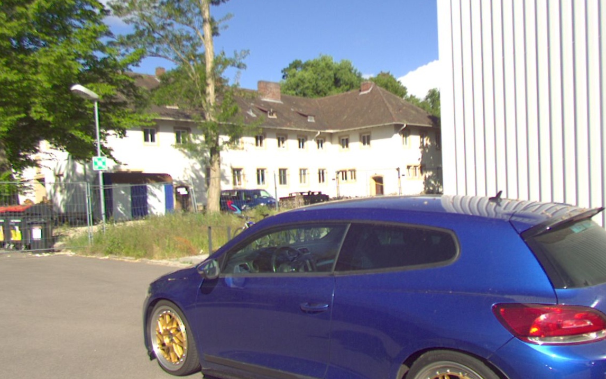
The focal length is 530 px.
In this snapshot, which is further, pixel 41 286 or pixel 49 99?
pixel 49 99

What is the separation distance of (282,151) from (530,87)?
43538 millimetres

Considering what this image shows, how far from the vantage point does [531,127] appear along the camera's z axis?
6980mm

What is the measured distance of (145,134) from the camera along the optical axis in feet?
143

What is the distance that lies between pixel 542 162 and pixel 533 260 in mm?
4850

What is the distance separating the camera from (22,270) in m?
11.0

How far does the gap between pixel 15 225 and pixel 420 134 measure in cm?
4265

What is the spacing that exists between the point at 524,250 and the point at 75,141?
66.7 ft

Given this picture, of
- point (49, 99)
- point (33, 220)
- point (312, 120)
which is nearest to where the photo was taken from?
point (33, 220)

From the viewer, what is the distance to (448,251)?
2678mm

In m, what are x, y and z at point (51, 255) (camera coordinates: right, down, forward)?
(-6.85, 1.75, 14.33)

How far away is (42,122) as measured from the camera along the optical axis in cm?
1987

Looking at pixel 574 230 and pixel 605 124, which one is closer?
pixel 574 230

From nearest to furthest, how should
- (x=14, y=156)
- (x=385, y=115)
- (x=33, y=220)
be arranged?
(x=33, y=220), (x=14, y=156), (x=385, y=115)

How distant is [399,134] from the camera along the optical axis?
165ft

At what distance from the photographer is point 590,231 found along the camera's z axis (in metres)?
2.62

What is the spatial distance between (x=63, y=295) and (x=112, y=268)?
3271mm

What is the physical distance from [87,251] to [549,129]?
40.9ft

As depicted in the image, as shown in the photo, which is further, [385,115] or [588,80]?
[385,115]

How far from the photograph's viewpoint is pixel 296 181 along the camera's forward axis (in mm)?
51300

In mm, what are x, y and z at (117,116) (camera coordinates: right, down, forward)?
(-8367, -3187, 24152)

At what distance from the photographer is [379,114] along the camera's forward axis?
168ft

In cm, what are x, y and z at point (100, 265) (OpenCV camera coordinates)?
(-437, 161, 1135)
